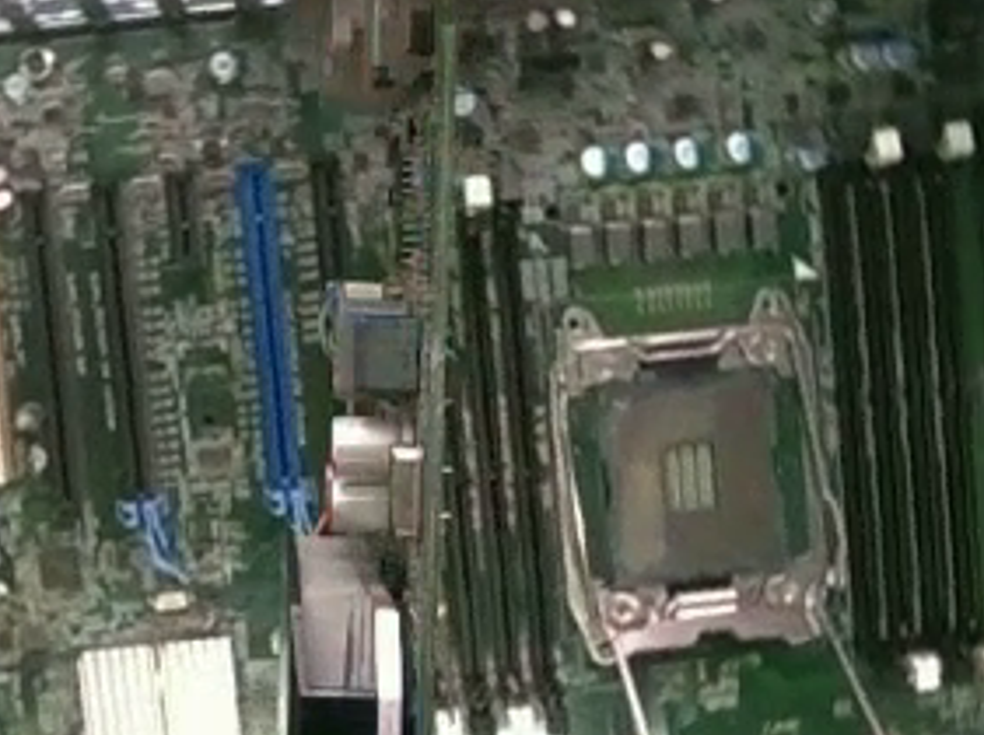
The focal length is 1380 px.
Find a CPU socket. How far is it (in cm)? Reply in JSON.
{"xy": [691, 498], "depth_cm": 39.5}
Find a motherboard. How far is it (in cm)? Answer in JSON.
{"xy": [723, 666], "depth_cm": 39.8}
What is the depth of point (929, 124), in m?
0.39
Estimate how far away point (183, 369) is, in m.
0.39
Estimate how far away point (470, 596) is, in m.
0.40
